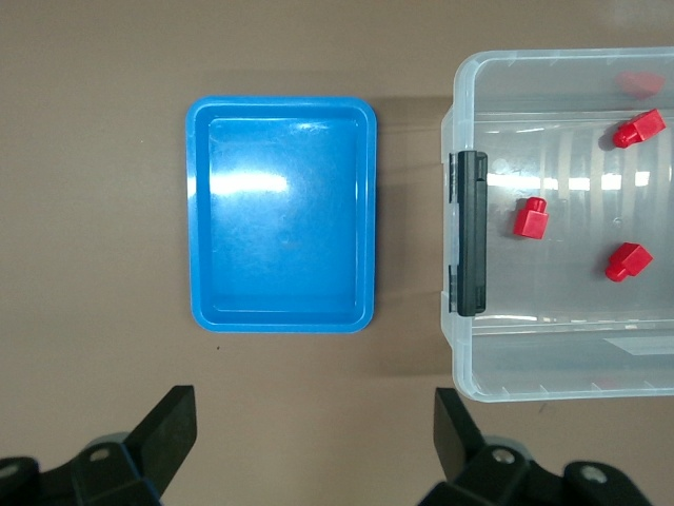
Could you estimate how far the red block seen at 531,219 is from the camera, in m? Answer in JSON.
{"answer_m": 0.573}
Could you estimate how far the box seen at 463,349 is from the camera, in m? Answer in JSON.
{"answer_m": 0.455}
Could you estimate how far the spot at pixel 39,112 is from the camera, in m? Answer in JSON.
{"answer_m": 0.582}
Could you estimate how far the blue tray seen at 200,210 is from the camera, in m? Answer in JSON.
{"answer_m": 0.583}
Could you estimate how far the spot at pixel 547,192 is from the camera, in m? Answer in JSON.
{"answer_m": 0.605}
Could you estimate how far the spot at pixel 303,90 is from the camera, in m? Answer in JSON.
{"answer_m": 0.585}
